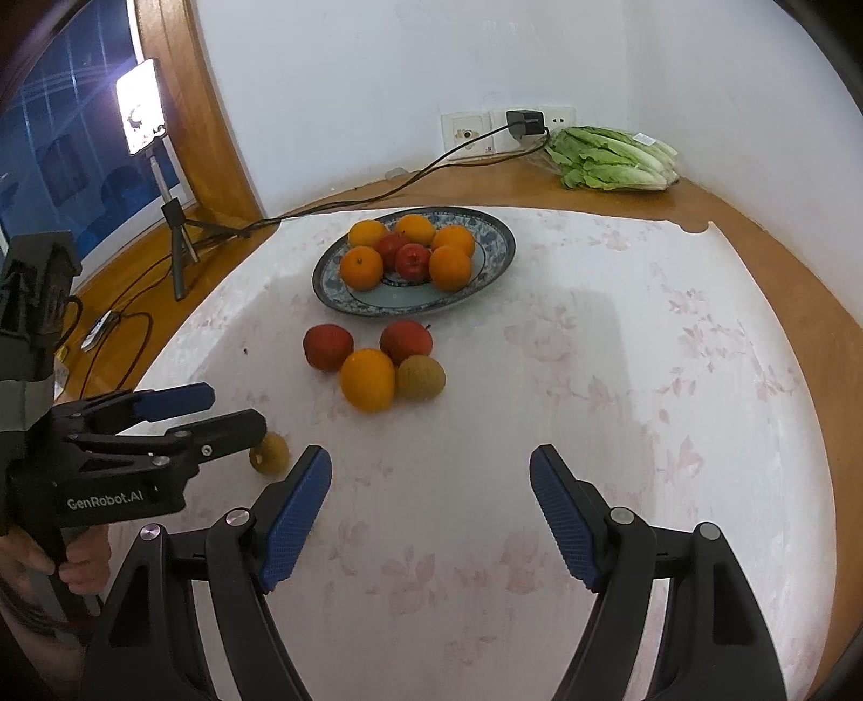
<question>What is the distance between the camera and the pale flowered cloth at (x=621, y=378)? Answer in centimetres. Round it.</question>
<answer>Around 18 cm.</answer>
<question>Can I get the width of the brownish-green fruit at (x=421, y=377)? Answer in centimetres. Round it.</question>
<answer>Around 3 cm.</answer>
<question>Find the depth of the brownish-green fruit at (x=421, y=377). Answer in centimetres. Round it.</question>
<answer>Around 18 cm.</answer>
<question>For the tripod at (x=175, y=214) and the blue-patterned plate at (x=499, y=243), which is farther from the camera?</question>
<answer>The tripod.</answer>
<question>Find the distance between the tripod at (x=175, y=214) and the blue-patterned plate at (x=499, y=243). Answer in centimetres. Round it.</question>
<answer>Around 47 cm.</answer>
